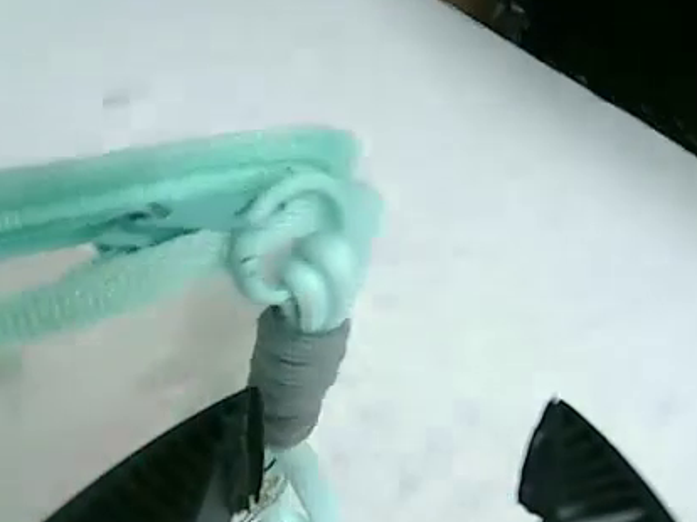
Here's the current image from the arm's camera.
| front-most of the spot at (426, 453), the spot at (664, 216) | the spot at (426, 453) |
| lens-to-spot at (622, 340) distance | 0.375 m |
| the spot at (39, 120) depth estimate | 0.395 m |
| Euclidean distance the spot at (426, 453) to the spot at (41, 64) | 0.294 m |
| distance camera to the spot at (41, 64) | 0.417 m |
